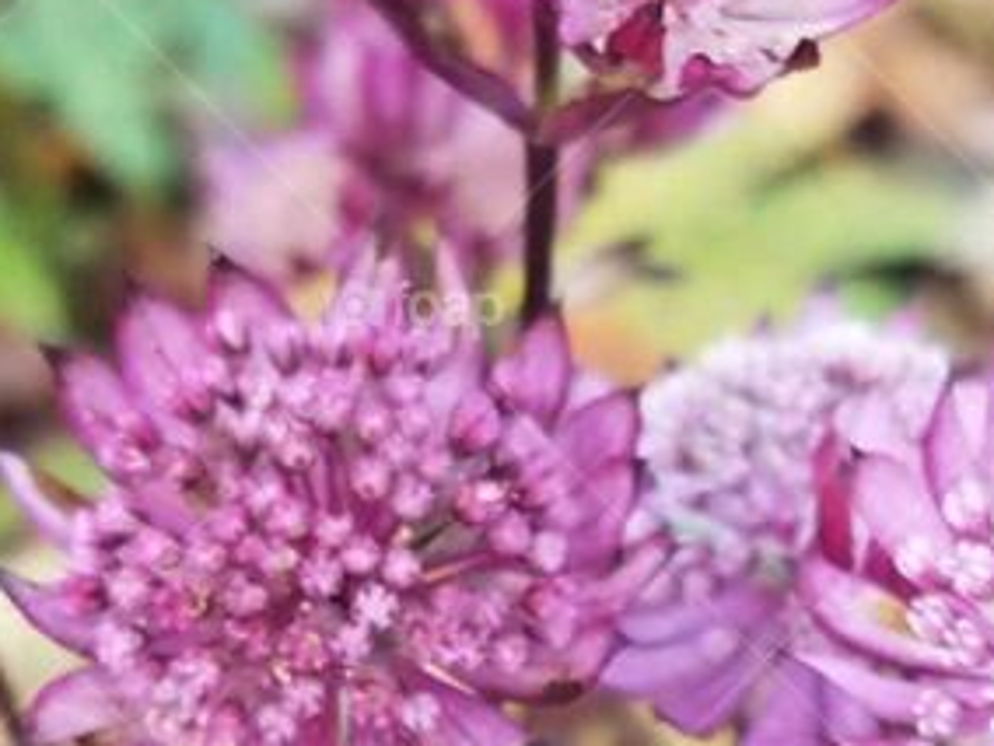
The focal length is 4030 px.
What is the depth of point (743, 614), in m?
0.198
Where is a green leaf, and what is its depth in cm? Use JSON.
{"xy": [761, 225], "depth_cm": 30.2}
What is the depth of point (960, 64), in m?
0.351
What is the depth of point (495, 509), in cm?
18.6
